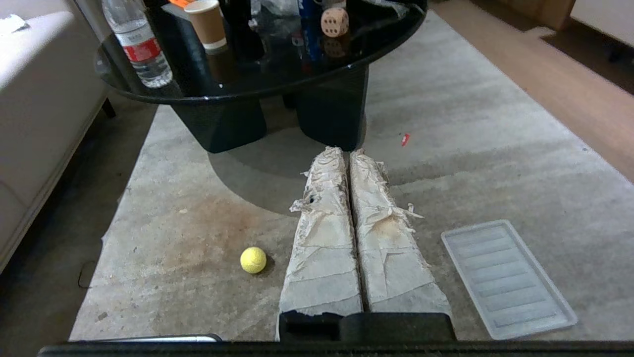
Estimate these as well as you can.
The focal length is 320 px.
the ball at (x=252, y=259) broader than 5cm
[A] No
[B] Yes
[B] Yes
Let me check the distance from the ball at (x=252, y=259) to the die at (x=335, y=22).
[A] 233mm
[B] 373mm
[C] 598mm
[C] 598mm
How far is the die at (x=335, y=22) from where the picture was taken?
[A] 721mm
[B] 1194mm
[A] 721mm
